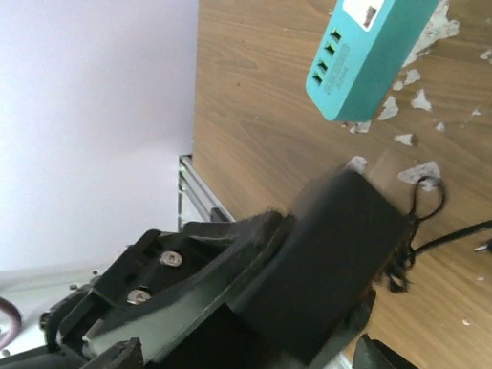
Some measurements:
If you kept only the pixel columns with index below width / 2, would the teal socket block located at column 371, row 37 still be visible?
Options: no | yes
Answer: no
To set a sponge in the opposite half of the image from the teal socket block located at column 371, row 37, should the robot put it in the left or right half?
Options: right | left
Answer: left
